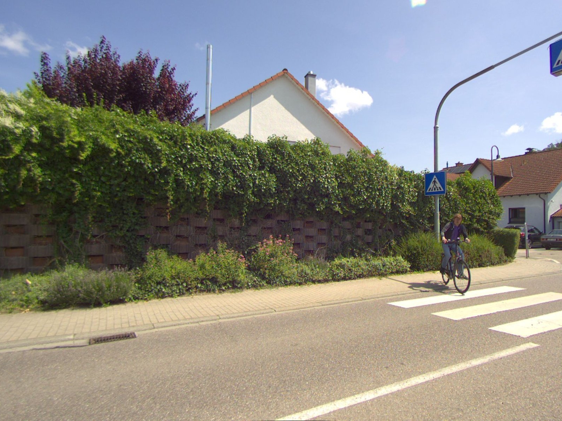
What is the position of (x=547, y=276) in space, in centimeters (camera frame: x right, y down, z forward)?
(735, 175, 920)

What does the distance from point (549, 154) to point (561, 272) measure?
26686 mm

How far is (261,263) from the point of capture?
8284mm

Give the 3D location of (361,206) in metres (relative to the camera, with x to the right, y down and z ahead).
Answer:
(2.46, -0.11, 10.42)

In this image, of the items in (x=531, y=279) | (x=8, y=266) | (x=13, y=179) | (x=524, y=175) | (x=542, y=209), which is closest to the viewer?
(x=13, y=179)

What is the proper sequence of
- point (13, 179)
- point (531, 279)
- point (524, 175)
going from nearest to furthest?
point (13, 179) → point (531, 279) → point (524, 175)

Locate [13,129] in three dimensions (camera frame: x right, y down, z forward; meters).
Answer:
(-4.61, -1.35, 6.20)

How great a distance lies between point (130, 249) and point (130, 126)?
2558mm

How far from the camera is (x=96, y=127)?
6.93 m

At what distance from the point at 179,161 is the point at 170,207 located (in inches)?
45.0

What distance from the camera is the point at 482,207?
13.2 metres

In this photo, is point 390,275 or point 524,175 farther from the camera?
point 524,175

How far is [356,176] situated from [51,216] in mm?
7492

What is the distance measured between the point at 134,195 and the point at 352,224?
6.27 meters

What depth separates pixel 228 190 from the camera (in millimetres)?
8593

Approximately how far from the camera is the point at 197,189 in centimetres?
807

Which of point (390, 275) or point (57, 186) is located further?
point (390, 275)

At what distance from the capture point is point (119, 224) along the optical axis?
761 cm

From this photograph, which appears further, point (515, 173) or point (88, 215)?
point (515, 173)

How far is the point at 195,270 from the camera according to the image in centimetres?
744

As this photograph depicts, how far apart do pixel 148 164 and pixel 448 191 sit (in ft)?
33.3

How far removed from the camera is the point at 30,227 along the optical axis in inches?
275

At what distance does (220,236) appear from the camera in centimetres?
876
